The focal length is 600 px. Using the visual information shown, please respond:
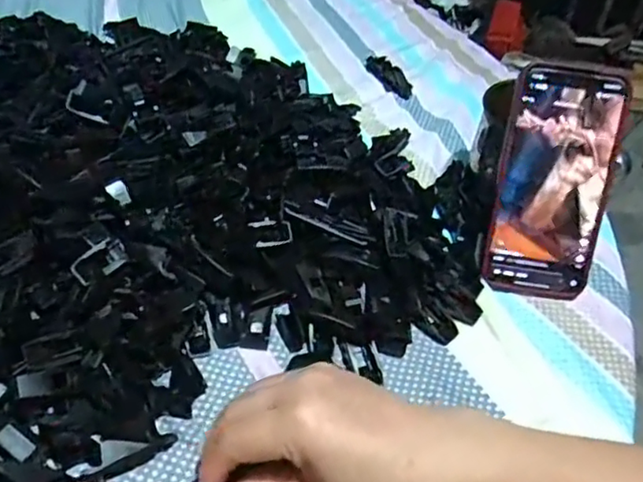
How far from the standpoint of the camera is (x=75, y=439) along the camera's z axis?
33.1 cm

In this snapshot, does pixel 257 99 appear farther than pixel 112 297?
Yes

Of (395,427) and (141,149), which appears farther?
(141,149)

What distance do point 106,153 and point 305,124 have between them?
15.4 cm

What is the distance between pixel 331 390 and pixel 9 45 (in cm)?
47.1

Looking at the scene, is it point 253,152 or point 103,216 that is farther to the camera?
point 253,152

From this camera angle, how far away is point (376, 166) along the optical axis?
492 mm

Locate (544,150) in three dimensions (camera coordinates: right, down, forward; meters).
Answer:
(0.157, -0.064, 0.424)

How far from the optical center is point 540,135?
0.423 metres

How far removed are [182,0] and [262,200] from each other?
463mm

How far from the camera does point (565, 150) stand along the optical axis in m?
0.423

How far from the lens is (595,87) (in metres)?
0.416

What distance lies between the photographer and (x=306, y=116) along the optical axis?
495mm

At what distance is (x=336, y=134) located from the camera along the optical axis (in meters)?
0.497

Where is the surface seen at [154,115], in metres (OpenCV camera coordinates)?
(-0.128, -0.096, 0.460)

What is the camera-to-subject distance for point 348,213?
0.437 metres

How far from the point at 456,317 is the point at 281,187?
0.508ft

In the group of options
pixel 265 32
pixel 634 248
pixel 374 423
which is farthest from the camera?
pixel 634 248

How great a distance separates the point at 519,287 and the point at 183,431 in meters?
0.255

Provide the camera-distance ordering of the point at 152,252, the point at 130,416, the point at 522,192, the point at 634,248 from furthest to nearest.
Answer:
1. the point at 634,248
2. the point at 522,192
3. the point at 152,252
4. the point at 130,416

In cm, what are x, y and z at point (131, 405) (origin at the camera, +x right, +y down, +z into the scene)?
(-10.8, 9.4, 34.4)

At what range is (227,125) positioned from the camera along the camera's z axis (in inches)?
18.34

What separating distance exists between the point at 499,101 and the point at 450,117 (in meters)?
0.158
